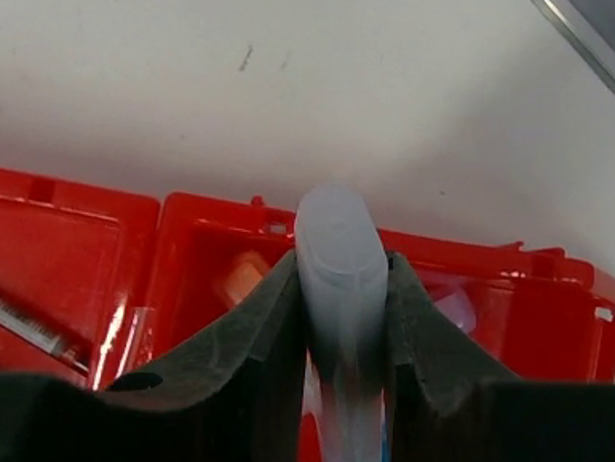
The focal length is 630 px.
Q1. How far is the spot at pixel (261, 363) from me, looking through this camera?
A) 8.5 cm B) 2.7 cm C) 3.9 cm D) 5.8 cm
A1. A)

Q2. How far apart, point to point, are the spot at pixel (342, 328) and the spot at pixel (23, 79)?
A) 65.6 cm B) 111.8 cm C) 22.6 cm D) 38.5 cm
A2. C)

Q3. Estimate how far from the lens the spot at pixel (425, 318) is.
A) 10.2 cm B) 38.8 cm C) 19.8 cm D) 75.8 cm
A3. A)

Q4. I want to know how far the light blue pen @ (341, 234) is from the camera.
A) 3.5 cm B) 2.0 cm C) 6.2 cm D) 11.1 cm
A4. D)

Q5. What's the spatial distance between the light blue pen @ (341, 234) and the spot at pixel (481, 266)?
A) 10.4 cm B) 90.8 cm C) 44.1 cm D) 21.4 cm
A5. A)

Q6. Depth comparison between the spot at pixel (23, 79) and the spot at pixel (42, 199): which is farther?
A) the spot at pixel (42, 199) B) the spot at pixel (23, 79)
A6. B)

